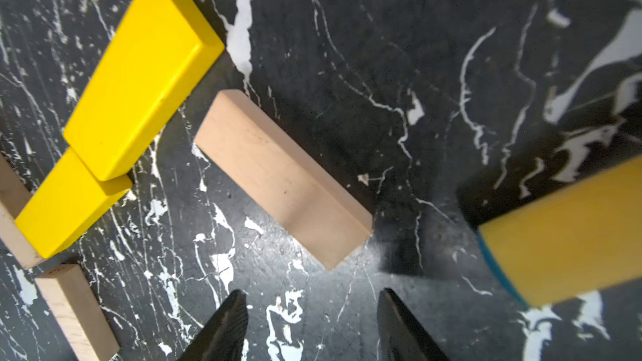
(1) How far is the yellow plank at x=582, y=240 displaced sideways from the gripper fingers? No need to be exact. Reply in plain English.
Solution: The lateral move that lines the hand up with the yellow plank at x=582, y=240 is 69 mm to the right.
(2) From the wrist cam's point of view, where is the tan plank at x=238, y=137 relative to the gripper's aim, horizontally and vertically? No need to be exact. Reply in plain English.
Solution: The gripper is lined up with the tan plank at x=238, y=137 once it moves 29 mm to the left and 56 mm up.
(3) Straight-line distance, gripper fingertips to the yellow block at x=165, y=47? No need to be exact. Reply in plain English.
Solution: The straight-line distance between the gripper tips and the yellow block at x=165, y=47 is 106 mm.
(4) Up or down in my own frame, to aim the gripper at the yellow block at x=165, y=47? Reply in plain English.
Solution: For pointing at the yellow block at x=165, y=47, the required vertical shift in the gripper's own frame is up.
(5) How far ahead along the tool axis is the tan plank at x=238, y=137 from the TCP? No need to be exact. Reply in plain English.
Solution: Projected onto the approach axis, the distance from the fingertips to the tan plank at x=238, y=137 comes to 22 mm.
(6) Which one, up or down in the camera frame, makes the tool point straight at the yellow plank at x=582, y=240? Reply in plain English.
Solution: To point straight at the yellow plank at x=582, y=240, the robot's hand shifts in its camera picture up.
